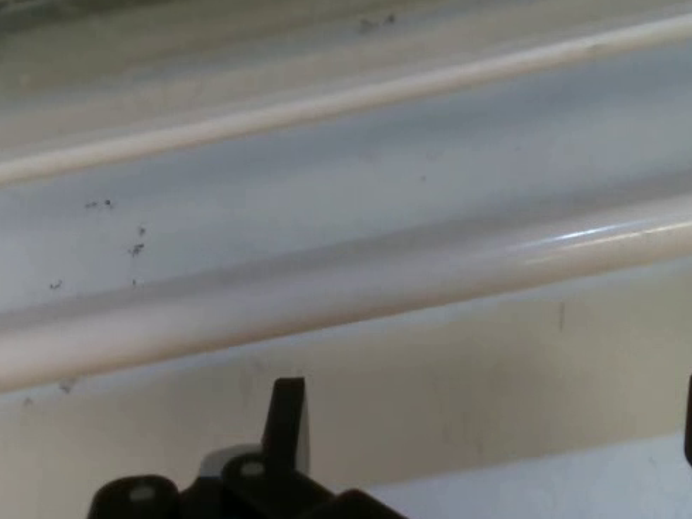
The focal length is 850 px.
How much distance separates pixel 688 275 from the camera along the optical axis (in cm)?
31.5

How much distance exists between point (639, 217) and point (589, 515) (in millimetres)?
125

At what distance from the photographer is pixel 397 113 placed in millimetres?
378

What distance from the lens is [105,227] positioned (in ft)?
1.203

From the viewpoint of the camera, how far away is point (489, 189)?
0.348 metres

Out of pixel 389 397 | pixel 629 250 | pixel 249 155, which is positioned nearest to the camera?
pixel 629 250

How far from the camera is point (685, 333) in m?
0.303

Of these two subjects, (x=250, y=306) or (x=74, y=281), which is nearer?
(x=250, y=306)

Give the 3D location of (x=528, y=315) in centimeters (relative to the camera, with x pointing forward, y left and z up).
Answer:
(31.6, -6.7, -2.1)

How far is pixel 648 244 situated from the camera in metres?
0.191

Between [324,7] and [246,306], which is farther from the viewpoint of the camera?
[324,7]

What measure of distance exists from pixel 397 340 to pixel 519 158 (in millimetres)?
96

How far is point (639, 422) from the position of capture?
0.289 metres

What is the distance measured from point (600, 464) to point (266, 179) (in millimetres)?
178

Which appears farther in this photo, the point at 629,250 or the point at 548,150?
the point at 548,150

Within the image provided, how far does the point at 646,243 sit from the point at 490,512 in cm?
12.5

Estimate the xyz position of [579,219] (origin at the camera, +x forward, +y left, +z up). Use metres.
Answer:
(0.192, -0.052, 0.009)

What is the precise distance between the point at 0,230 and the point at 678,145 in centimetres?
28.7

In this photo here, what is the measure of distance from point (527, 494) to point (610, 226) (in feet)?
0.406

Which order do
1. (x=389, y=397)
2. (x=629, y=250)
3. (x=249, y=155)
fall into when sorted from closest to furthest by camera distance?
(x=629, y=250) < (x=389, y=397) < (x=249, y=155)

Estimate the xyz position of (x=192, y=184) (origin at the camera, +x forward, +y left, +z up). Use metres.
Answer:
(0.373, 0.067, 0.033)

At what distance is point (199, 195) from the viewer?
0.369 meters

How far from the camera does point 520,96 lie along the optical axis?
0.372m
